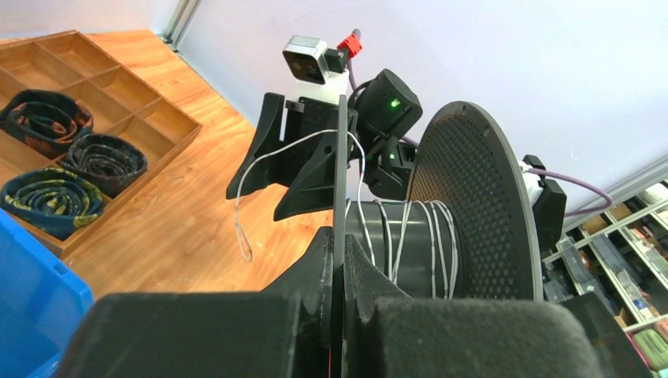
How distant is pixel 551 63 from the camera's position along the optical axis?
0.708 meters

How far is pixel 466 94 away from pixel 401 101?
1.531ft

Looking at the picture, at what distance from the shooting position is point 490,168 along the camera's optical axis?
14.8cm

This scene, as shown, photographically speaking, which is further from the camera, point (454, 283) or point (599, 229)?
point (599, 229)

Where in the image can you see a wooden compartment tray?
(94, 102)

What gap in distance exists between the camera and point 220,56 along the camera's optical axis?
0.886 meters

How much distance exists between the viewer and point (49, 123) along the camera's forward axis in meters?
0.458

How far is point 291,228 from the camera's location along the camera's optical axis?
732mm

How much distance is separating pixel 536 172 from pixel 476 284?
0.410 meters

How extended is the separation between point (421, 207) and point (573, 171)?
787 millimetres

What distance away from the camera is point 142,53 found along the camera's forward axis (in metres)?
0.744

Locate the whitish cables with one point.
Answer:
(403, 228)

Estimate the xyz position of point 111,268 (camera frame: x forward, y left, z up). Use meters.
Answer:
(0.445, 0.303, -0.100)

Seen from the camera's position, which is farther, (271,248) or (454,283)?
(271,248)

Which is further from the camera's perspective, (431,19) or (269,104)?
(431,19)

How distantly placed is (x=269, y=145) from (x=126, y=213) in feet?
0.977

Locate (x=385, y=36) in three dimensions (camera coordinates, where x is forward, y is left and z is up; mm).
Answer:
(766, -103, 353)

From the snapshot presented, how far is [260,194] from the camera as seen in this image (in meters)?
0.732

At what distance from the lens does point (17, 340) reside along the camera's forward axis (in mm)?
345
